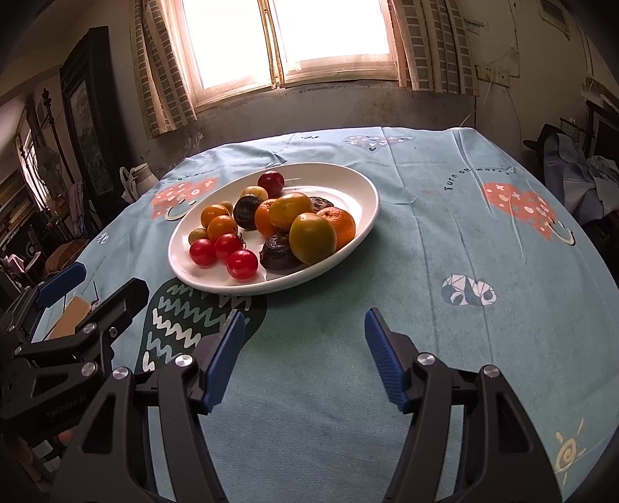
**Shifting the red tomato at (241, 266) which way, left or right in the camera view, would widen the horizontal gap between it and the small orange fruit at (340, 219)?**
left

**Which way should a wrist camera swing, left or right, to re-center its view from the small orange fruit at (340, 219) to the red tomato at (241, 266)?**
left

